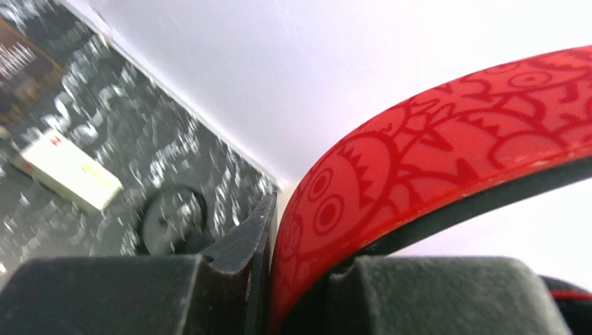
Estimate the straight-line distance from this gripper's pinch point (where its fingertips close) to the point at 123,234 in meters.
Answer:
0.419

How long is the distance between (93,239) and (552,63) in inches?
20.28

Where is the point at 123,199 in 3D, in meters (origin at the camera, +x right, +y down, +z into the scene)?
(-0.271, 0.048, 0.485)

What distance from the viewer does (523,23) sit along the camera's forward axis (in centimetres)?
51.1

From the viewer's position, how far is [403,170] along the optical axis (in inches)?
2.56

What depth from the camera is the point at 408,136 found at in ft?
0.238

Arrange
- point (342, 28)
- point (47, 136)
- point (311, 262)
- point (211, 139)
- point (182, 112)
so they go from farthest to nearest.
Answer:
point (211, 139), point (182, 112), point (342, 28), point (47, 136), point (311, 262)

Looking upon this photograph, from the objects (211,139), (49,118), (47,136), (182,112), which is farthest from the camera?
(211,139)

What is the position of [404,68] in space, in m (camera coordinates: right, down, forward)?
(0.224, -0.200, 0.590)

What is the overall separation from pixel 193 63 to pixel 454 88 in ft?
1.998

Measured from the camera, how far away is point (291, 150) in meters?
0.794

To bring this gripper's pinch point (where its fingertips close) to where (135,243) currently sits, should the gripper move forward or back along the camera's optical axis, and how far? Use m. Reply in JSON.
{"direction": "forward", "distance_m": 0.331}

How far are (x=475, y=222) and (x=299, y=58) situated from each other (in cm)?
58.7

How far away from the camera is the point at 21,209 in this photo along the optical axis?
0.371 meters

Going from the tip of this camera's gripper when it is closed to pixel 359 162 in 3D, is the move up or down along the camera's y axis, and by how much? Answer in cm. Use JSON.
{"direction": "up", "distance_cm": 2.0}

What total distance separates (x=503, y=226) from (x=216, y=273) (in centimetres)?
84.8

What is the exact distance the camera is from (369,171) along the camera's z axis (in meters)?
0.072

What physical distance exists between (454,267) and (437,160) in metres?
0.033

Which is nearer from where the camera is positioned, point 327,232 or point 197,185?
point 327,232

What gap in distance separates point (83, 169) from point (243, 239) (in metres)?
0.417

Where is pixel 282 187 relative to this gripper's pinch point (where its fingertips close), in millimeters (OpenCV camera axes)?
(-22, 32, 740)

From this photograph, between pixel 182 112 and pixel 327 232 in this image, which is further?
pixel 182 112

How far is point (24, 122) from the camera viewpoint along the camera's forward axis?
399mm

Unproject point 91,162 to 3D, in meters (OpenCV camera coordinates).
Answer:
(-0.283, -0.011, 0.424)

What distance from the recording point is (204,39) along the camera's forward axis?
1.847 ft

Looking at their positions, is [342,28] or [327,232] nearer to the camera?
[327,232]

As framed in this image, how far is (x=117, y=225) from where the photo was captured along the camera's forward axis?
0.464 m
